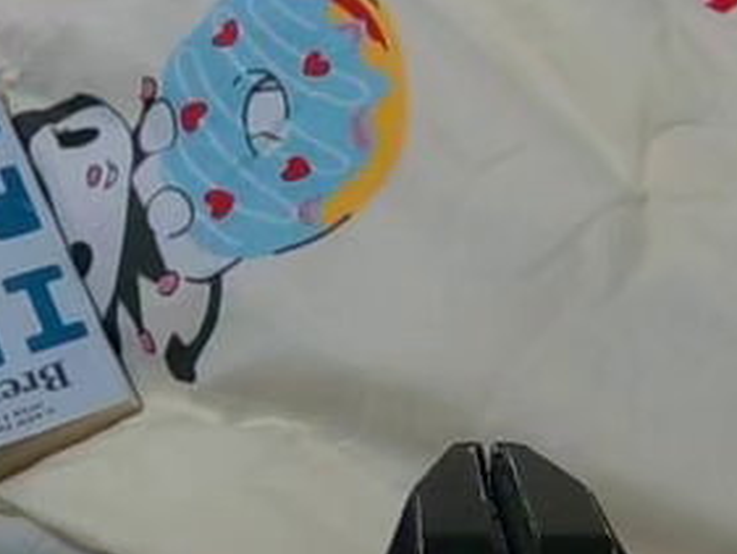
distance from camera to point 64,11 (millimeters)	505
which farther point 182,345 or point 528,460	point 182,345
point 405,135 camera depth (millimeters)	418
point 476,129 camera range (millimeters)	413
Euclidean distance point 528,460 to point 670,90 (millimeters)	339
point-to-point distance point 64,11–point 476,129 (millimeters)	214
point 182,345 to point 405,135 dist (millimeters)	118
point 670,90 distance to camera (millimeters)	409
